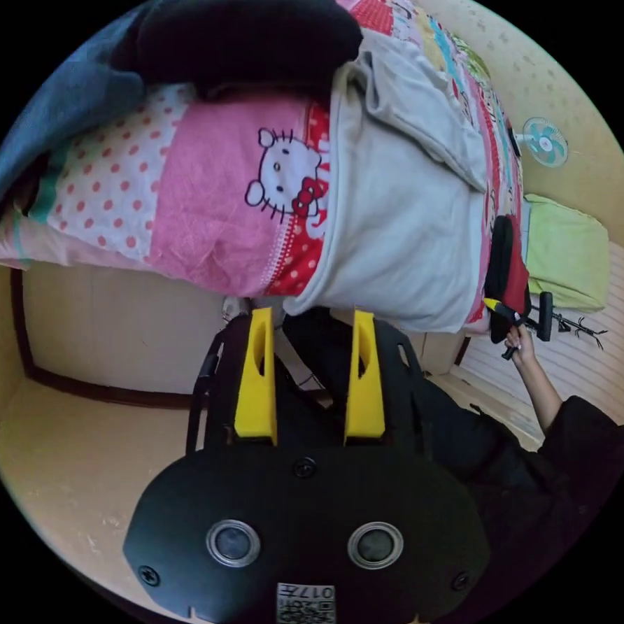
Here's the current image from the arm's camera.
**At what distance from the camera does the spot at pixel (278,157) appear, in mm? No need to be exact. Reply in plain English.**
Somewhere near 138 millimetres.

**camera to the spot at pixel (371,282) distance pls
In mm, please. No need to be exact. Reply in plain English.**
Depth: 238 millimetres.

**Find the depth of the spot at pixel (445,169). In mm, please. No need to be exact. Reply in plain English.**
Looks like 230 millimetres.

